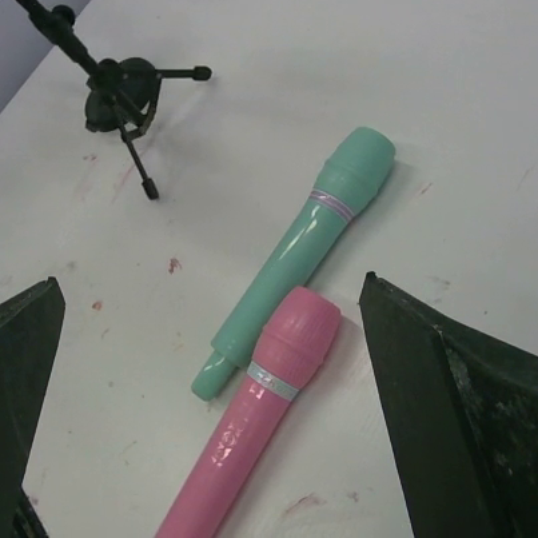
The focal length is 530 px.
Q1. Please say distance from gripper finger tip until the pink microphone near column 297, row 338. (Unit: millimeters)
A1. 204

Q2. Is the target, the teal microphone near column 353, row 176, left or right of where the fingers are?
A2. right

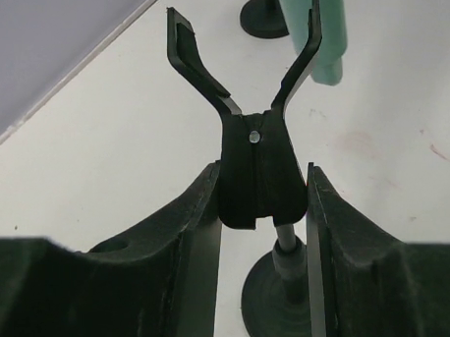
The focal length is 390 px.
Q3. Please say distance from gripper finger tip until the black clip near column 259, row 181. (Unit: millimeters)
A3. 20

